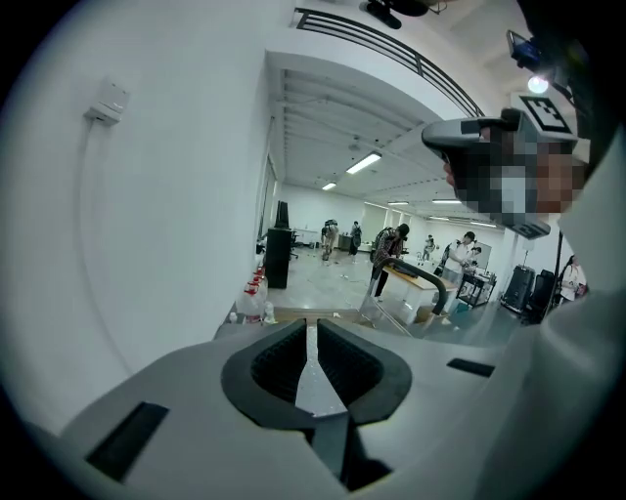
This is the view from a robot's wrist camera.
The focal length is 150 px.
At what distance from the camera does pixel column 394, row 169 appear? 302 cm
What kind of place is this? It is a large indoor room with white walls and ceiling lights, where people are working.
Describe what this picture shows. A fisheye view past a dark gripper shows a bright white room with several people working around tables and equipment in the background.
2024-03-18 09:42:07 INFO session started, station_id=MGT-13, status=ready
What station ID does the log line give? MGT-13
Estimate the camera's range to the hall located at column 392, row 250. 237 cm
